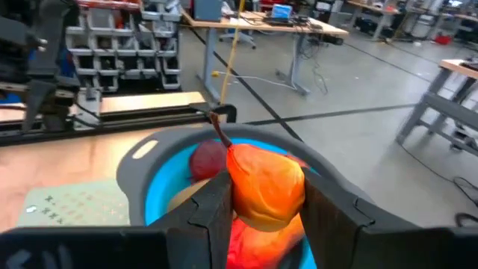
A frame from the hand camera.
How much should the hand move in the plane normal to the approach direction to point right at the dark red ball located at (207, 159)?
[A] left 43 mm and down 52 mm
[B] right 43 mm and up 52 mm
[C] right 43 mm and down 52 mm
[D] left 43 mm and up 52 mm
A
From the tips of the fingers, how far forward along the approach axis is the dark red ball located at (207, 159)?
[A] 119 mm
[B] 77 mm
A
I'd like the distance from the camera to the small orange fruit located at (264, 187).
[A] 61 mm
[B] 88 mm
B
